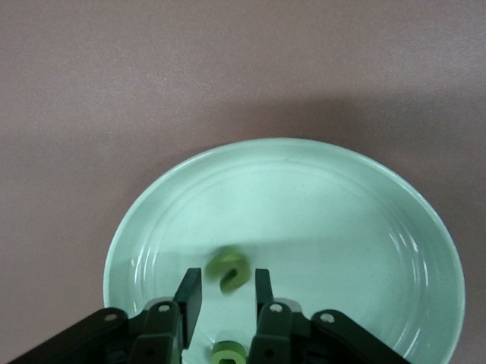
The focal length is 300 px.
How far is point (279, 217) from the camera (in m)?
0.17
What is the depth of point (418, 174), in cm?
16.7
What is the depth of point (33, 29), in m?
0.16
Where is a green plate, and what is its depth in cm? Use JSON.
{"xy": [350, 242], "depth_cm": 17.5}
